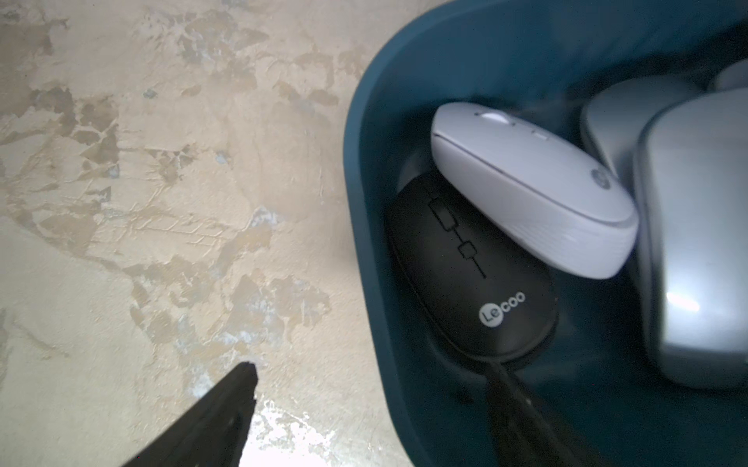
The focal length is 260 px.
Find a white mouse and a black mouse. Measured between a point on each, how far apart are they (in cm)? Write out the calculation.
White mouse: pixel (534, 190), depth ≈ 9.7 cm
Black mouse: pixel (470, 274), depth ≈ 11.6 cm
Gap in the image plane ≈ 3.6 cm
Depth gap = 11.6 - 9.7 = 1.9 cm
Total distance = √(gap in the image plane² + depth gap²) = √(3.6² + 1.9²) = 4.1 cm
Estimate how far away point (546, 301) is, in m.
0.111
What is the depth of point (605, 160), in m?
0.115
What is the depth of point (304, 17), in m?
0.173
